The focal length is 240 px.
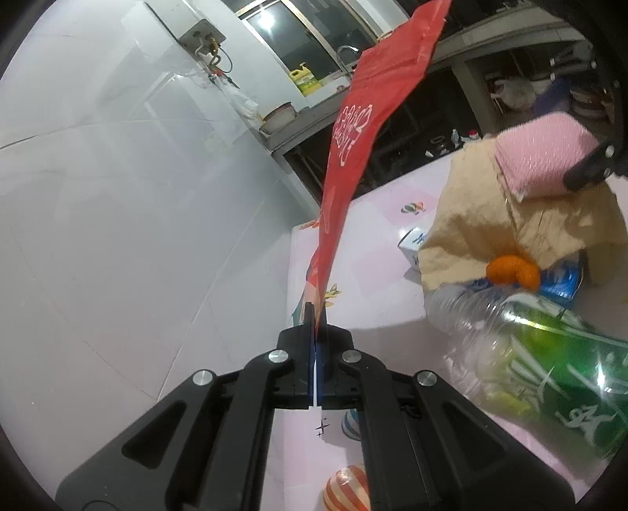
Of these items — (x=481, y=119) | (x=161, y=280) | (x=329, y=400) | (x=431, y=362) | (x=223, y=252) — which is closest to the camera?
(x=329, y=400)

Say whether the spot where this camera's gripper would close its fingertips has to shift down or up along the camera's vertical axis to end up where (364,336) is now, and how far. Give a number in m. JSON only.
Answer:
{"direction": "down", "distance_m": 0.060}

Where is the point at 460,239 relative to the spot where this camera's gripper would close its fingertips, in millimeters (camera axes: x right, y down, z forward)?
(123, -44, 50)

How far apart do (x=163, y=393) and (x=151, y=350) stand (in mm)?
41

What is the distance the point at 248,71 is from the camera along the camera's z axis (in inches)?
52.23

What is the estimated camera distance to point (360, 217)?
1.627 ft

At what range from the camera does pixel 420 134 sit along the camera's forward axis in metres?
1.302

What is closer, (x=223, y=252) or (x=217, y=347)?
(x=217, y=347)

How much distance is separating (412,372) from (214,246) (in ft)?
1.033

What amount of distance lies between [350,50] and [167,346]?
78.34 inches

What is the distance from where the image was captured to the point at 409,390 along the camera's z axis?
65 mm

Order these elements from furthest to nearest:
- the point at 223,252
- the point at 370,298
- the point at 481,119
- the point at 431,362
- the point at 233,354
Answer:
the point at 481,119 → the point at 223,252 → the point at 370,298 → the point at 233,354 → the point at 431,362

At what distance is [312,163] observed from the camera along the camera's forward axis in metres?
1.572

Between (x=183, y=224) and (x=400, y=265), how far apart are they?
12.03 inches

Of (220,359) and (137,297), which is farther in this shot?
(220,359)

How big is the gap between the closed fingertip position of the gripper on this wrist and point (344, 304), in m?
0.188

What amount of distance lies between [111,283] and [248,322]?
0.646ft

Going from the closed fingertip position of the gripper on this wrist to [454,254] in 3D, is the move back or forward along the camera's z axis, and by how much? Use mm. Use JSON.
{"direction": "forward", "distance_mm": 58}

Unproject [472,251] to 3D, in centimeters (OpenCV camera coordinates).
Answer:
(13.1, 0.1, 17.4)

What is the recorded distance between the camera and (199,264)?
11.78 inches

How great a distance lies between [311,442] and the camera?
0.571 ft

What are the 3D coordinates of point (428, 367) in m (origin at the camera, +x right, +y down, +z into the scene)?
(0.097, 0.101, 0.175)

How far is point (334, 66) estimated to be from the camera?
4.646ft

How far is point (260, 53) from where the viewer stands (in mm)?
1302

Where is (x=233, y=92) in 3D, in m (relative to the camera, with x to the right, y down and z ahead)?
(-0.383, -0.729, 0.896)

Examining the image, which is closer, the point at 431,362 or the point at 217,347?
the point at 431,362

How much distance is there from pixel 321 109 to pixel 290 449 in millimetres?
1185
